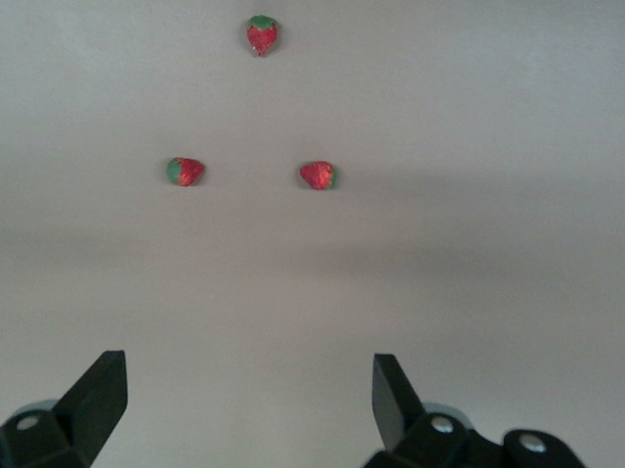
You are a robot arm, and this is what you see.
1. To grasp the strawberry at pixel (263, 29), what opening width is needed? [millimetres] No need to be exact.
30 mm
